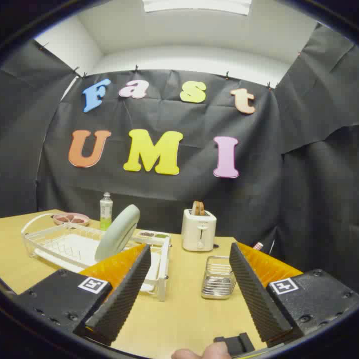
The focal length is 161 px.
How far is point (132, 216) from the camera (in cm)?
35.7
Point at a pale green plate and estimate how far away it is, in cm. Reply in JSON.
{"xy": [118, 233], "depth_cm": 30.0}
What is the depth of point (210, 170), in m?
1.008
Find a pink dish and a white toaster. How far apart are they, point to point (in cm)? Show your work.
Pink dish: at (70, 218), depth ≈ 64.6 cm
White toaster: at (198, 229), depth ≈ 58.9 cm
Offset in the image plane ≈ 67.1 cm
Depth offset = 64.6 - 58.9 = 5.7 cm
Distance = √(offset in the image plane² + depth offset²) = √(67.1² + 5.7²) = 67.3 cm
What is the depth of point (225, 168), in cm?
101.7
